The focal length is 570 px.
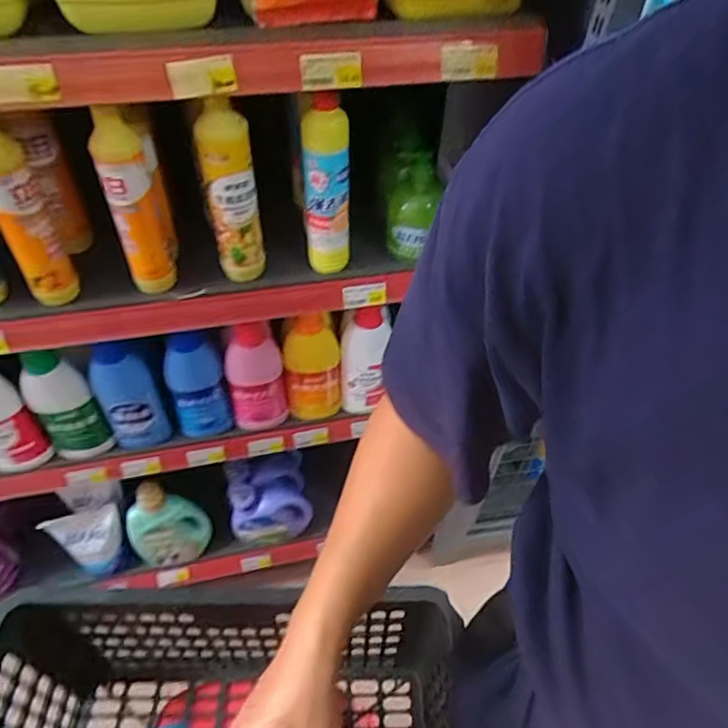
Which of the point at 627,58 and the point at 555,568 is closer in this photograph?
the point at 627,58

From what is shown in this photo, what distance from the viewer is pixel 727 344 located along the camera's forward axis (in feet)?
0.875

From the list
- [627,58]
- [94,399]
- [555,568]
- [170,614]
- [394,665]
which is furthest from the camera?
[94,399]

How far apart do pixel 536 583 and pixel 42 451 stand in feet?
2.801

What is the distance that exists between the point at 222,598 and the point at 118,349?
0.401 m

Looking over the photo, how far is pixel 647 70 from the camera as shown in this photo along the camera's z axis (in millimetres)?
224

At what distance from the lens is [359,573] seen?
41.6 centimetres

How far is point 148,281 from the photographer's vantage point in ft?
2.511

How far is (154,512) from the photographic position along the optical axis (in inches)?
43.10

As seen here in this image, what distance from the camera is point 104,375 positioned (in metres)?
0.860

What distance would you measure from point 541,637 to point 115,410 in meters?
0.754

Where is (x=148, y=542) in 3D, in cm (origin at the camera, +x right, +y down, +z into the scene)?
(-43.6, 36.1, 114.7)

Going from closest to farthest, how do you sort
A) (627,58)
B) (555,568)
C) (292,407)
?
(627,58) → (555,568) → (292,407)

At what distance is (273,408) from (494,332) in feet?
2.579

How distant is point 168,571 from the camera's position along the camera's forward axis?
1.217 m

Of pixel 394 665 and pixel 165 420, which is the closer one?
pixel 394 665

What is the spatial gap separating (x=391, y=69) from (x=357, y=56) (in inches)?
1.55

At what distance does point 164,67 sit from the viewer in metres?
0.575

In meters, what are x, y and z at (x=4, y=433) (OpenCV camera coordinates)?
(-0.567, 0.109, 0.895)

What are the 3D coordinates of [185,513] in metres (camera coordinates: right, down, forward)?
(-0.356, 0.298, 1.131)

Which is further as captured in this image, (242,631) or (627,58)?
(242,631)

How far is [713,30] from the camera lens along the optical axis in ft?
0.731

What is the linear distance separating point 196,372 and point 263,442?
0.658 feet
